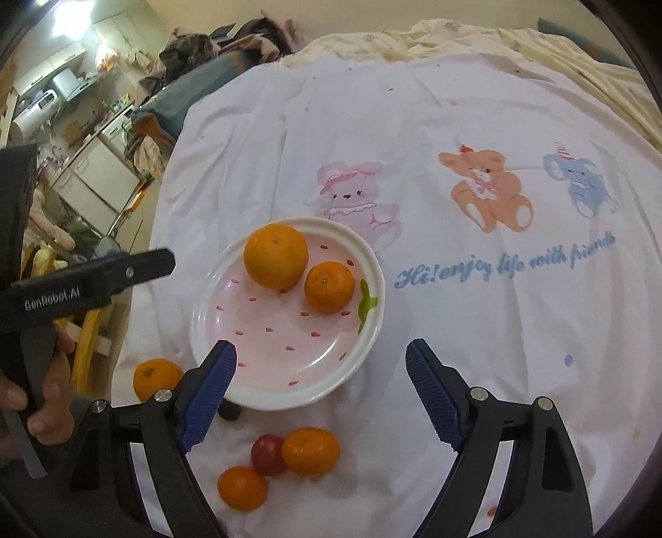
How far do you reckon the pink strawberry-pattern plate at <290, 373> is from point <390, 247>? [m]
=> 0.150 metres
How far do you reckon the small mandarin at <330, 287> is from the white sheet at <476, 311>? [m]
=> 0.127 metres
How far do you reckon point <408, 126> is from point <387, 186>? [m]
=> 0.135 metres
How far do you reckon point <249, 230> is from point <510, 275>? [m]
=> 0.295 metres
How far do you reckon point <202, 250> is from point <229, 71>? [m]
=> 0.632 metres
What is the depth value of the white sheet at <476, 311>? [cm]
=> 18.1 centimetres
